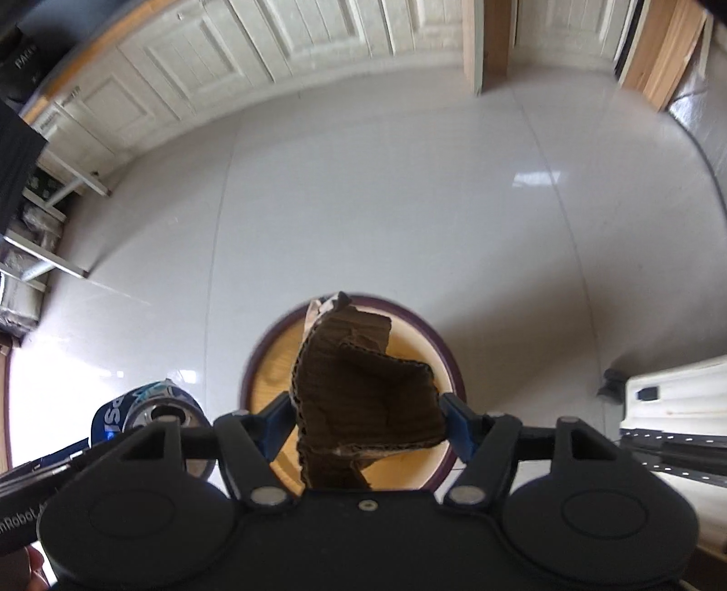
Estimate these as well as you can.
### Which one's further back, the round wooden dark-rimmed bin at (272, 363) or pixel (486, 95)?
Pixel (486, 95).

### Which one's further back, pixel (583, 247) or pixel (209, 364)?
Pixel (209, 364).

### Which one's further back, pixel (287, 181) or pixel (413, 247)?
Pixel (287, 181).

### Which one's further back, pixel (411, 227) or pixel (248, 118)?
Pixel (248, 118).

